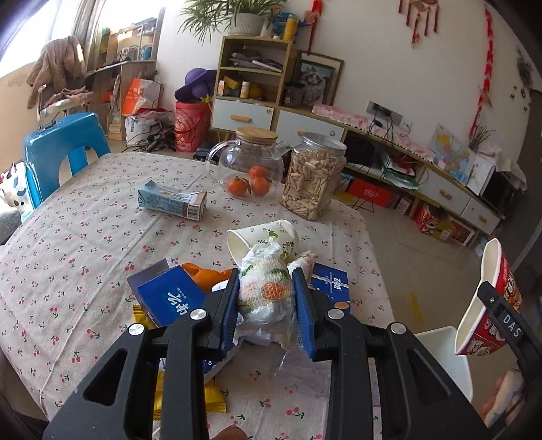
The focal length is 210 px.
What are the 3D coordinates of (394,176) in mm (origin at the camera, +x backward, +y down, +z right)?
(-1029, -279, 742)

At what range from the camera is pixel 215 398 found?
141 mm

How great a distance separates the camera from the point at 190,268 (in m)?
0.25

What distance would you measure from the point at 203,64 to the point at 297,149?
1403mm

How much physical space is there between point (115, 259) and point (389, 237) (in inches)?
44.38

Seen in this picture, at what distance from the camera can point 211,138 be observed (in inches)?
52.26

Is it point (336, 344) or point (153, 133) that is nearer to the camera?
point (336, 344)

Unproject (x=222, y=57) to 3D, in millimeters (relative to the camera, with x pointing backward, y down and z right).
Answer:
(-891, -955, -253)

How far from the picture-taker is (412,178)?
102.4 centimetres

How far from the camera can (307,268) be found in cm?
26.1

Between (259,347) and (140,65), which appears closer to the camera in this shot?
(259,347)

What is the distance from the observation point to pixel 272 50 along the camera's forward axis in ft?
3.30

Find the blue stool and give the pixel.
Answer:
(61, 149)

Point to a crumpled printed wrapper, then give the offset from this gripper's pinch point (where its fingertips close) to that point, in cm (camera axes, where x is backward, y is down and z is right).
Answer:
[266,291], offset (3.6, -0.3, 0.0)

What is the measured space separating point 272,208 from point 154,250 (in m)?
0.23

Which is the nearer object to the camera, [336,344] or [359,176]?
[336,344]

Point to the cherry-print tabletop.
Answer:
[85, 237]

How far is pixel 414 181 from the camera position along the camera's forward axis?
1011 millimetres

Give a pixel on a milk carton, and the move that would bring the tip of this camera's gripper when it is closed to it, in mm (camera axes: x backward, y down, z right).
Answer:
[172,200], offset (-183, -72, -152)

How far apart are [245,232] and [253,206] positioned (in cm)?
13.8

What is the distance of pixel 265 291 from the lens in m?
0.09
